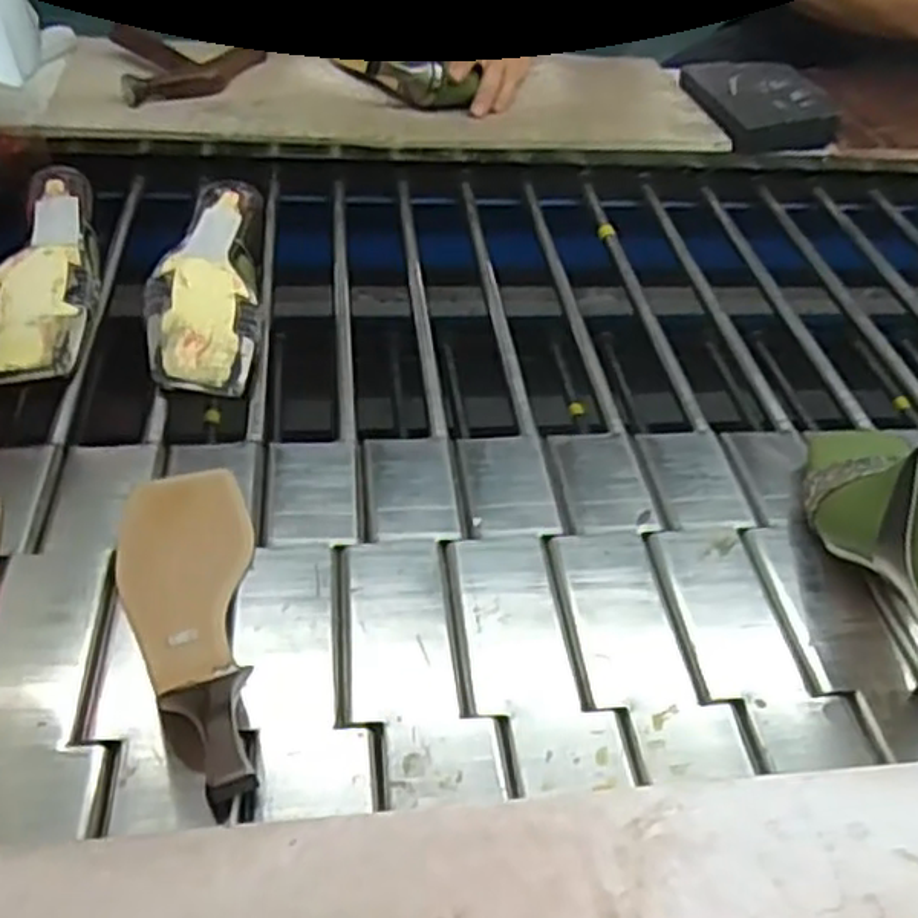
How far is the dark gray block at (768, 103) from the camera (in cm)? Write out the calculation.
Edge pixels: (680, 69), (835, 138)
Physical size ~ 18.3 cm
Apparent size = sqrt((835 - 680)**2 + (138 - 69)**2) = 170 px
Focal length ~ 950 px
Depth = focal length * physical size / apparent size = 950 * 18.3 / 170 = 102.3 cm
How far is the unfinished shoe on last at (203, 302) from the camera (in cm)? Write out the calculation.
Edge pixels: (213, 181), (209, 395)
Physical size ~ 16.2 cm
Apparent size = sqrt((213 - 209)**2 + (395 - 181)**2) = 214 px
Depth = focal length * physical size / apparent size = 950 * 16.2 / 214 = 71.9 cm
